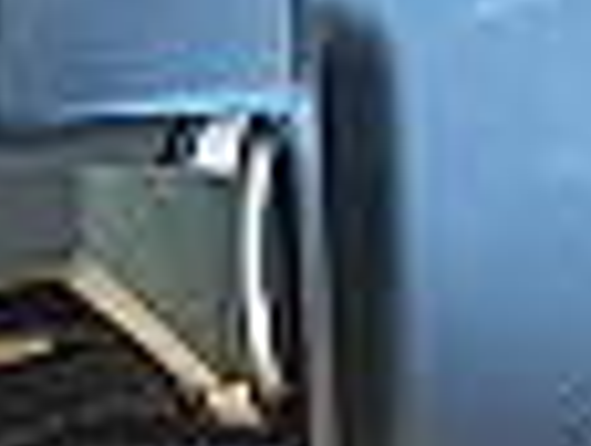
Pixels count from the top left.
the spot at pixel x=357, y=305 z-depth ... 15.3 in.
the spot at pixel x=409, y=440 z-depth ... 15.1 in.
the spot at pixel x=471, y=337 z-depth ... 15.1 in.
the spot at pixel x=150, y=368 z-depth ... 11.8 in.
the spot at pixel x=347, y=150 z-depth ... 15.6 in.
the spot at pixel x=243, y=36 z-depth ... 17.3 in.
the spot at pixel x=368, y=98 distance to camera ... 15.6 in.
